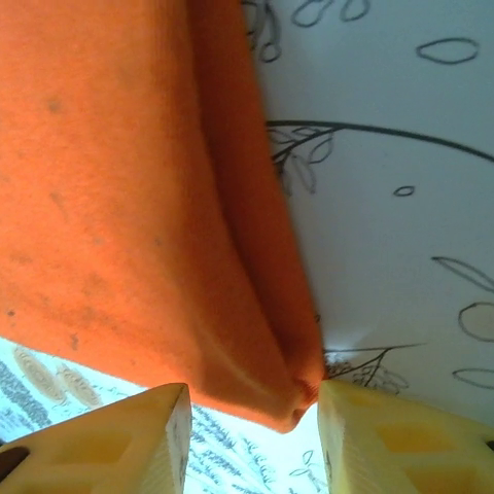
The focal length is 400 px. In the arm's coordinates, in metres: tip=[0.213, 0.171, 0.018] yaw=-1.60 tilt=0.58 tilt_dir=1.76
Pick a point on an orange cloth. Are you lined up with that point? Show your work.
Orange cloth: pixel (104, 225)
Going straight down, the gripper lands at: (255, 399)
Error right in the image ≈ -0.038 m
Error up in the image ≈ 0.036 m
Image right, in the arm's axes = (cos(yaw), sin(yaw)) = (cos(-1.60), sin(-1.60)) = (-0.029, -1.000)
Image up, in the arm's axes = (-sin(yaw), cos(yaw)) = (1.000, -0.029)
Move = error right × image right + error up × image up = -0.038 × (-0.029, -1.000) + 0.036 × (1.000, -0.029) = (0.037, 0.037) m
Target = tip + move = (0.213, 0.171) + (0.037, 0.037) = (0.250, 0.208) m
Length of the move = √(0.037² + 0.037²) = 0.052 m
Lined up (within 0.02 m)? 0.052 ≥ 0.02, so no
